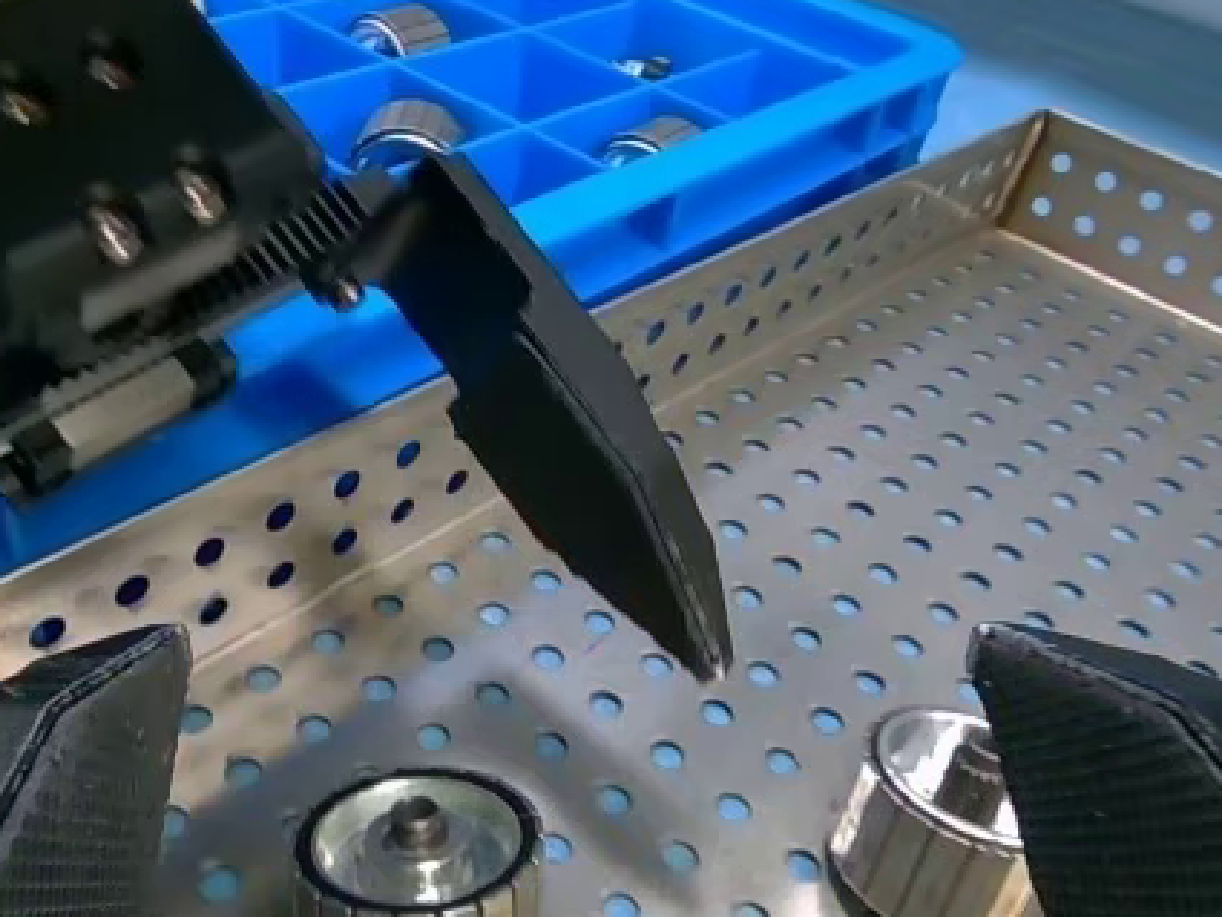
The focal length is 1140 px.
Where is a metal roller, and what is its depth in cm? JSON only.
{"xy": [418, 866], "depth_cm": 15.6}
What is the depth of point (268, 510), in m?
0.195
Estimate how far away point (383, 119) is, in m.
0.303
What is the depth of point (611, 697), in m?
0.217
